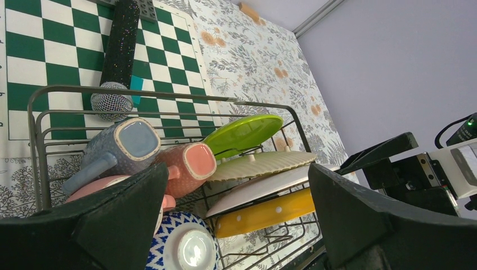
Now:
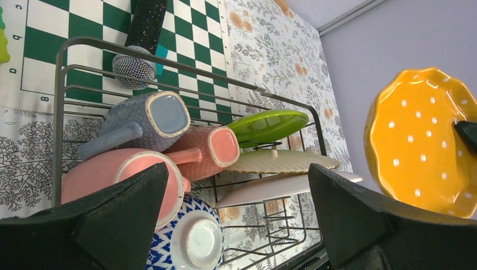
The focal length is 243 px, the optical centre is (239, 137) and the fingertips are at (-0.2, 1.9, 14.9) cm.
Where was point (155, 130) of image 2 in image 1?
[127, 156]
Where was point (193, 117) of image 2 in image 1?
[176, 136]
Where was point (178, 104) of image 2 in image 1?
[147, 129]
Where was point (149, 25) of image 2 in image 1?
[120, 60]
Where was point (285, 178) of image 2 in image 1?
[263, 179]
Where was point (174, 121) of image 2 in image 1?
[145, 144]
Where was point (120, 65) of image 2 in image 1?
[97, 102]
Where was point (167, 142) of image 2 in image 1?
[142, 164]
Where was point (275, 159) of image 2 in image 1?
[252, 163]
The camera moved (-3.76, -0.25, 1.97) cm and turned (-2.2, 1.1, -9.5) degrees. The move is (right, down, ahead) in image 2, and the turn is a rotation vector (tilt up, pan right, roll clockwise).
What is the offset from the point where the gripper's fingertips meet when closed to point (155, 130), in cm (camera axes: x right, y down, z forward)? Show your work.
Match in image 1: (127, 156)
Lens distortion: small
With the camera's turn undone = (127, 156) rotated by (2.2, -1.1, 9.5) degrees = (121, 128)
Parallax in x = 121 - 155 = -34 px
Pixels from centre = 121 - 239 = -118 px
Depth = (focal length * move right - pixels from centre * move ahead) / parallax = (243 * (-3.76) - (-118) * 1.97) / (-34) = (-913.68 - (-232.46)) / (-34) = -681.22 / (-34) = 20.0 cm
Right of the camera = (x - centre x) * depth / focal length = (155 - 239) * 20.0 / 243 = -6.9 cm
Down from the camera = (y - centre y) * depth / focal length = (130 - 137) * 20.0 / 243 = -0.6 cm
Offset = (right, down, depth) - fingertips = (-6.9, -0.6, 20.0) - (-0.2, 1.9, 14.9) = (-6.7, -2.5, 5.1) cm
Would the fingertips close on that exact spot? no
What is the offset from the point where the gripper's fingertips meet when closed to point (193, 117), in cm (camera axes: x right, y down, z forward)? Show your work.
Match in image 1: (176, 136)
Lens distortion: small
With the camera's turn undone = (176, 136) rotated by (2.2, -1.1, 9.5) degrees = (173, 116)
Parallax in x = 173 - 193 = -20 px
Pixels from centre = 173 - 239 = -66 px
Depth = (focal length * move right - pixels from centre * move ahead) / parallax = (243 * (-3.76) - (-66) * 1.97) / (-20) = (-913.68 - (-130.02)) / (-20) = -783.66 / (-20) = 39.2 cm
Right of the camera = (x - centre x) * depth / focal length = (193 - 239) * 39.2 / 243 = -7.4 cm
Down from the camera = (y - centre y) * depth / focal length = (117 - 137) * 39.2 / 243 = -3.2 cm
Offset = (right, down, depth) - fingertips = (-7.4, -3.2, 39.2) - (-0.2, 1.9, 14.9) = (-7.2, -5.1, 24.3) cm
Would the fingertips close on that exact spot? no
